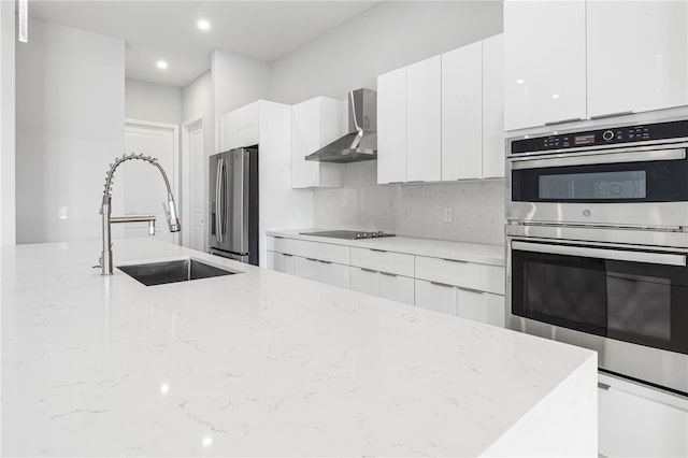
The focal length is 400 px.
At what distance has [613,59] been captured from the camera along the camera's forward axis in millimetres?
1588

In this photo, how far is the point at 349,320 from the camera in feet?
3.09

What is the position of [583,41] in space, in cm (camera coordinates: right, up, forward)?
(100, 79, 167)

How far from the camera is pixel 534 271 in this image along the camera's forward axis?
1842 millimetres

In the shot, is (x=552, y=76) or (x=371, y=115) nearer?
(x=552, y=76)

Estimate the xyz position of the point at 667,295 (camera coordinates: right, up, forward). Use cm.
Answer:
(120, -25, 147)

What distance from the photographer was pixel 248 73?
189 inches

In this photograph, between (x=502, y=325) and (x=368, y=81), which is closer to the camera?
(x=502, y=325)

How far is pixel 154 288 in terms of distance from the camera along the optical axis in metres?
1.29

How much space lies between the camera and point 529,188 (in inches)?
73.7

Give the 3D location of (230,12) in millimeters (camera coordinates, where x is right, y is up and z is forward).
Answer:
(-1056, 2017, 3693)

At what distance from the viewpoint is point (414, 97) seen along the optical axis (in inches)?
109

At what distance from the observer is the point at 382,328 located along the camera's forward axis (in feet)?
2.90

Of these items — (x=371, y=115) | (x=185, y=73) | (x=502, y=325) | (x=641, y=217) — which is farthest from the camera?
(x=185, y=73)

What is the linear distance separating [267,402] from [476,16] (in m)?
3.05

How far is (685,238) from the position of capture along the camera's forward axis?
142cm

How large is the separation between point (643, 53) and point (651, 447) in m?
1.50

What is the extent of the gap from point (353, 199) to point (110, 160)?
2622mm

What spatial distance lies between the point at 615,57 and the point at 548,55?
27 centimetres

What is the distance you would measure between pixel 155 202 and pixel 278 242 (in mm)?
2848

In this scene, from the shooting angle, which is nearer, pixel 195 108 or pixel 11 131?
pixel 11 131

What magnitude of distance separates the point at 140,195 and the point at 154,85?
1574mm

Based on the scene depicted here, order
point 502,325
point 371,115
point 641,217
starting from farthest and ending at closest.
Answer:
1. point 371,115
2. point 502,325
3. point 641,217
